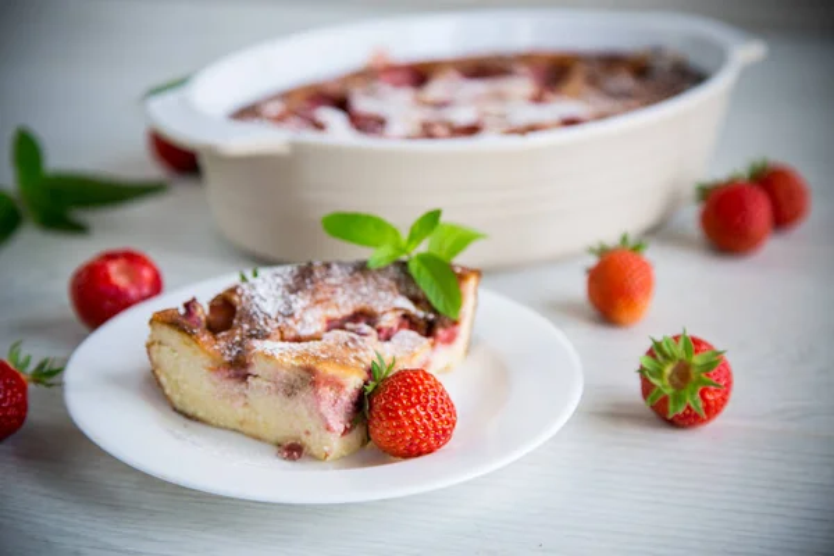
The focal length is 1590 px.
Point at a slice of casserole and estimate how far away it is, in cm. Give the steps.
Position in the image: (303, 349)
Edge pixels: (159, 380), (473, 316)
Size in pixels = √((473 - 159)² + (380 - 316)²) = 320 px
Physical size ≈ 12.2 cm
Depth = focal length × physical size / size in pixels = 1590 × 12.2 / 320 = 60.6 cm
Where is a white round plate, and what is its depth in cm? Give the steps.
Position in the image: (243, 467)
Edge pixels: (72, 417), (577, 401)
Size in pixels = √((577 - 72)² + (417 - 401)²) = 505 px
Physical size ≈ 18.8 cm
Depth = focal length × physical size / size in pixels = 1590 × 18.8 / 505 = 59.2 cm
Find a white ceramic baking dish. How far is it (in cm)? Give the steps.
Position in the image: (455, 173)
Edge pixels: (154, 127), (722, 118)
Size in pixels = √((722 - 154)² + (127 - 118)²) = 568 px
Physical size ≈ 26.5 cm
Depth = focal length × physical size / size in pixels = 1590 × 26.5 / 568 = 74.2 cm
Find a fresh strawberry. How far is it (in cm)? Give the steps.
Position in the image: (407, 412)
Edge pixels: (371, 364), (439, 448)
Size in pixels = √((439 - 371)² + (448 - 364)²) = 108 px
Physical size ≈ 3.8 cm
Depth = focal length × physical size / size in pixels = 1590 × 3.8 / 108 = 55.9 cm
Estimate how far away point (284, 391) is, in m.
0.585
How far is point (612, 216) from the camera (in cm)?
75.3
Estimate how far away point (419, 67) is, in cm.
89.1
